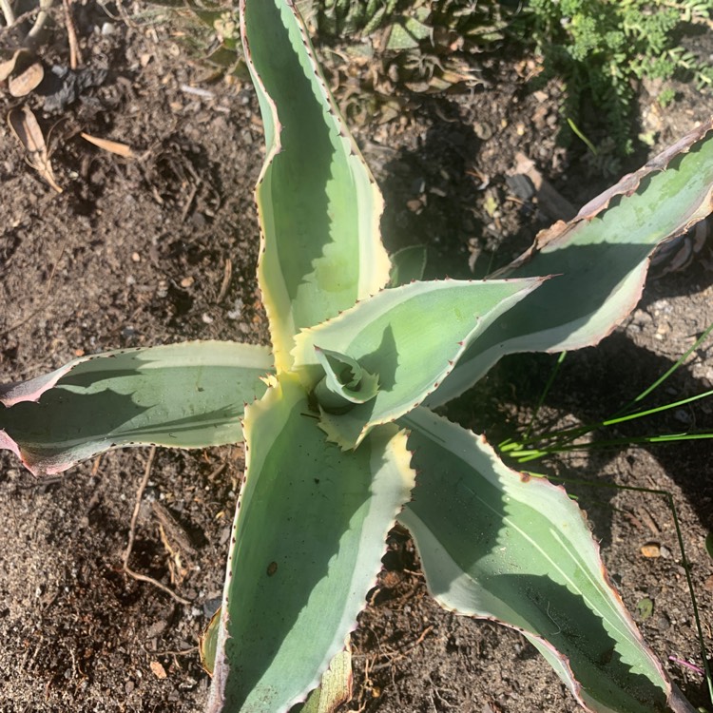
Check whether the width of the blue-green leaf blade at pixel (405, 342) is under 1 inch. Yes or no?
No.

